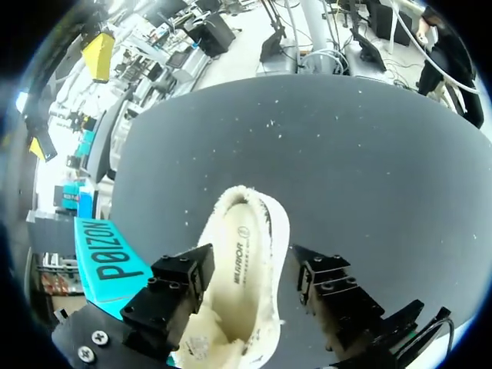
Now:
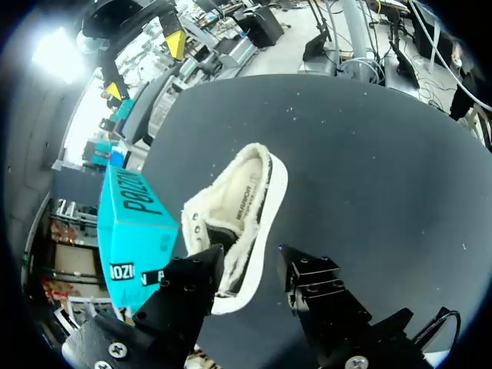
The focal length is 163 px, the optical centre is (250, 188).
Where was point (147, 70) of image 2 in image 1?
[103, 98]
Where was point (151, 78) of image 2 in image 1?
[108, 105]
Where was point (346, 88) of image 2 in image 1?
[335, 86]
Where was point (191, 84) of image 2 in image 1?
[147, 107]
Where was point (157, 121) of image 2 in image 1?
[119, 150]
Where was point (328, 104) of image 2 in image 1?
[319, 110]
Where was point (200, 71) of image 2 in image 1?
[155, 91]
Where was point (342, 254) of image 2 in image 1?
[366, 289]
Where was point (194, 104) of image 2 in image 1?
[149, 132]
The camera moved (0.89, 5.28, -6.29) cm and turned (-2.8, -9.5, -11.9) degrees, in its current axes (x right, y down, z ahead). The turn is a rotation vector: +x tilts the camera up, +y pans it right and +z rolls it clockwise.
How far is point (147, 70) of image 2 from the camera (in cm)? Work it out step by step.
In image 1: (103, 98)
Lens distortion: too large to triangulate
Depth ≈ 269.8 cm
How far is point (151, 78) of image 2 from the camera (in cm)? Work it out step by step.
In image 1: (108, 105)
Lens distortion: too large to triangulate
Depth ≈ 287.4 cm
